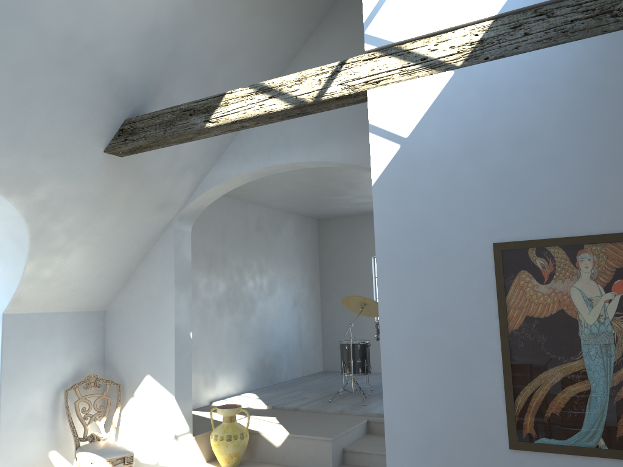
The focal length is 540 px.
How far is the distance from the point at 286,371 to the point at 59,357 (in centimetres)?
443

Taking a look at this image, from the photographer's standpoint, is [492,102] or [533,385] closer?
[533,385]

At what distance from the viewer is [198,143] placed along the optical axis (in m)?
5.10

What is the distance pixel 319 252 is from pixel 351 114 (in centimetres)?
604

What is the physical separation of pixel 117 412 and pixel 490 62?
4918 millimetres

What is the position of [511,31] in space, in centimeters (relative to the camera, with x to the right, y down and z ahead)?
(109, -110, 294)

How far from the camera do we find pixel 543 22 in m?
2.86

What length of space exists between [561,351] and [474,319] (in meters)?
0.44

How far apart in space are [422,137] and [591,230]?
1020mm

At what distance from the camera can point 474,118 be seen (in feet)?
9.75

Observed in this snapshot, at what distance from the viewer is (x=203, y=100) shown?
3973 mm

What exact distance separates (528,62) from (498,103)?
0.25m

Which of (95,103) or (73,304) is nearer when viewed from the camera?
(95,103)

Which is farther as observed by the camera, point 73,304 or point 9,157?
point 73,304

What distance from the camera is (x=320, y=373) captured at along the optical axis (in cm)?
997

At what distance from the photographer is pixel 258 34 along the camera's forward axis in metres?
4.62

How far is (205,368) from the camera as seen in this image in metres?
7.41

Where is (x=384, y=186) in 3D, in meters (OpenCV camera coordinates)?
(0.43, -0.28, 3.19)

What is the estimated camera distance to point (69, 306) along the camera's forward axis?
18.2 feet

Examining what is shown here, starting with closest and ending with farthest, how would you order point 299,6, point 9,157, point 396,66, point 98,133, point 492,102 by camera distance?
point 492,102, point 396,66, point 9,157, point 98,133, point 299,6

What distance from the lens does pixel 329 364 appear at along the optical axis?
10.3 meters

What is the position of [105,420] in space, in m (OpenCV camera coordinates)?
(-2.24, 2.03, 5.87)

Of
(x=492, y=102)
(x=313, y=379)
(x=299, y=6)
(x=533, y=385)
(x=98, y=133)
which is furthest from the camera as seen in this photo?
(x=313, y=379)
